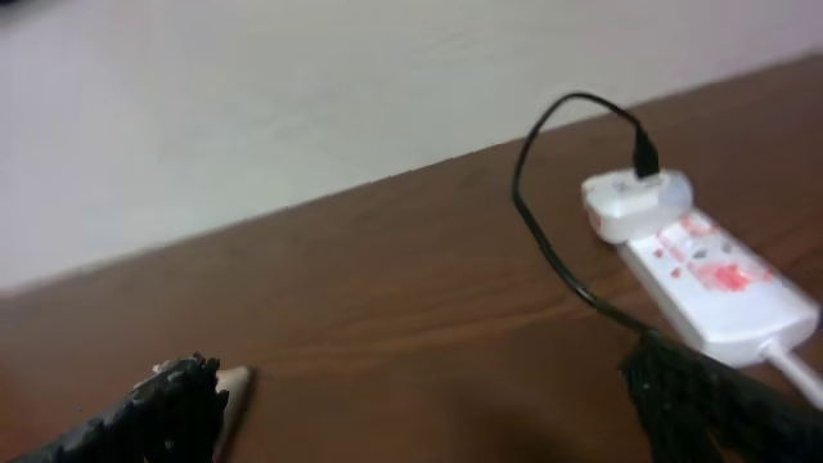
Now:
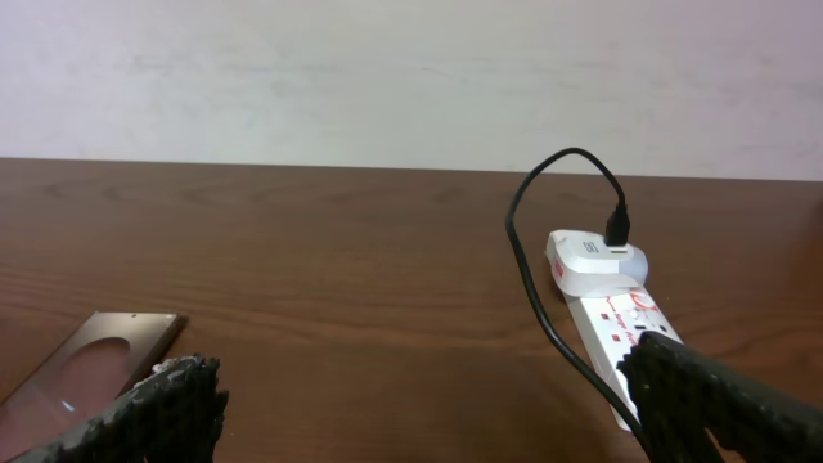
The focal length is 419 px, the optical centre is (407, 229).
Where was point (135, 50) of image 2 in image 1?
[153, 142]
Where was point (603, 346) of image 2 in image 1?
[664, 285]
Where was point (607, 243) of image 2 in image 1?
[638, 178]
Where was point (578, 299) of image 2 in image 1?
[625, 244]
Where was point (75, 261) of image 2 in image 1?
[155, 345]
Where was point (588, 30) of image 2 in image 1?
out of view
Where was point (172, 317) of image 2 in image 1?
[244, 370]
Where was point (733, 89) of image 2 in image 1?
out of view
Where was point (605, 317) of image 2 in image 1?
[658, 255]
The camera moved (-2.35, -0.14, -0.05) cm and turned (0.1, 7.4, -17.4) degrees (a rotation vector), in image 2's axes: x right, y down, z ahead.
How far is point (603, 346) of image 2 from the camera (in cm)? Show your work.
Match in image 1: (664, 285)
Lens distortion: small
Corrected for the turn = (664, 285) rotated by (-0.1, -7.4, 17.4) degrees = (569, 344)
Disparity in x = 569 - 603 = -34 px
Pixels from centre = 569 - 407 = 162 px
Depth = (focal length × move right - pixels from centre × move ahead) / disparity = (419 × (-2.35) - 162 × (-0.05)) / (-34) = (-984.65 - (-8.1)) / (-34) = -976.55 / (-34) = 28.7 cm
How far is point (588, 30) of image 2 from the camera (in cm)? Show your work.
Match in image 1: out of view, so can't triangulate
Estimated depth ≈ 50.1 cm
